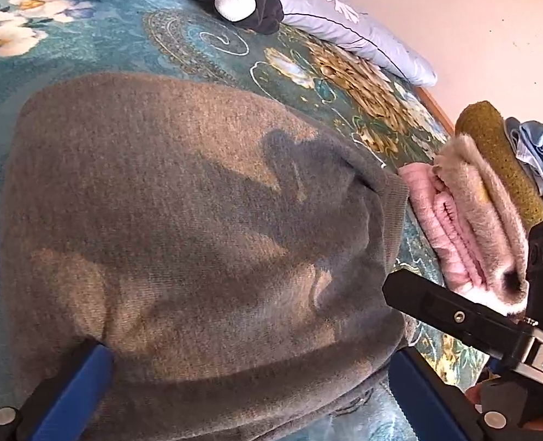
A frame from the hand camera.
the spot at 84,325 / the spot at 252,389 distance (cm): 6.7
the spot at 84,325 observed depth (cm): 9.6
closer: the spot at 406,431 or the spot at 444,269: spot at 406,431
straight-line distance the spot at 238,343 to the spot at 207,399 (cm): 2.6
